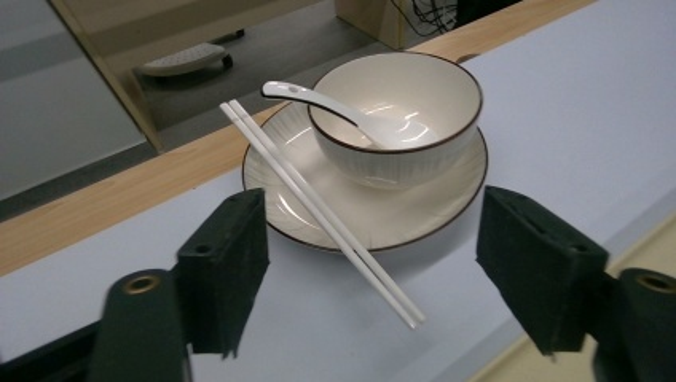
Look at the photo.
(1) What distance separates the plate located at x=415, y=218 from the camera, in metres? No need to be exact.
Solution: 0.24m
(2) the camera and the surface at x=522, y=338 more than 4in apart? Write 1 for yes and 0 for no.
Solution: 1
